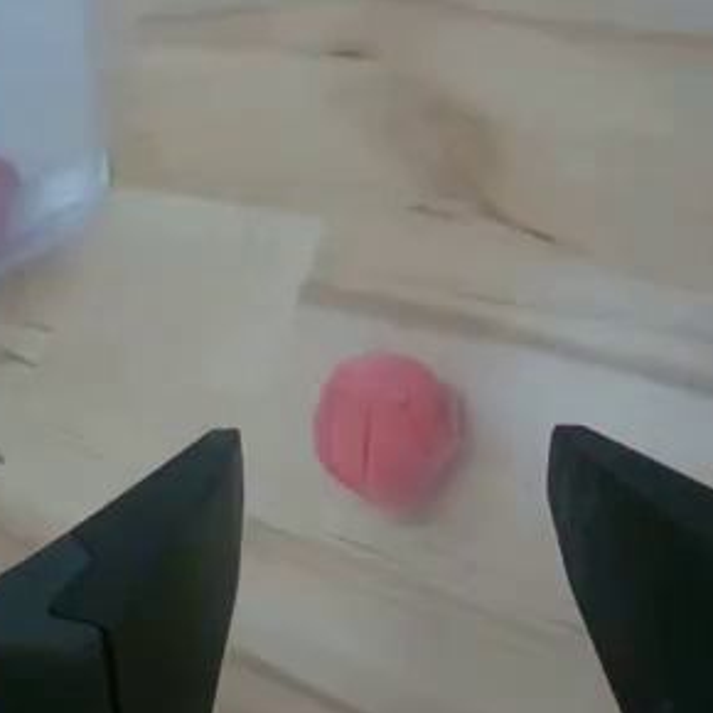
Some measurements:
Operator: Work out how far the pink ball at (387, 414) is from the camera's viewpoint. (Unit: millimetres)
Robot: ~159mm
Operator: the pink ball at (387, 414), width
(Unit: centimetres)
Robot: ~3.1cm
